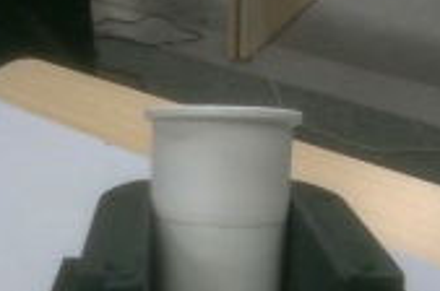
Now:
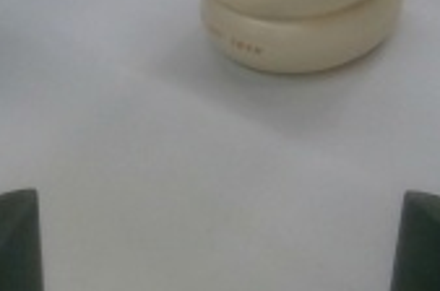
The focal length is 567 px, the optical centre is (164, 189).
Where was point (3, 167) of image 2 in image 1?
out of view
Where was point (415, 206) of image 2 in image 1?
on the gripper
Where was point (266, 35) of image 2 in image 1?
out of view
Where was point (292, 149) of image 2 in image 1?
out of view
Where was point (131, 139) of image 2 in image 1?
out of view
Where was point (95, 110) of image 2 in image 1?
out of view
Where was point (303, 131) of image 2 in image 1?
out of view
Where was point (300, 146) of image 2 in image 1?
out of view
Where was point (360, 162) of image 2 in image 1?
out of view
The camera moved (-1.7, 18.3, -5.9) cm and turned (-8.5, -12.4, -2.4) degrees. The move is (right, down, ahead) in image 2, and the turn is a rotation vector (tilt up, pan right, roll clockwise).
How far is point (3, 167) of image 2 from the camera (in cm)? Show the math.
Same point in image 1: out of view, so can't triangulate
Estimated depth ≈ 27.9 cm
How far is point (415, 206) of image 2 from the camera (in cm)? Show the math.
Same point in image 1: it moves with the camera, so can't triangulate
Estimated depth ≈ 9.3 cm
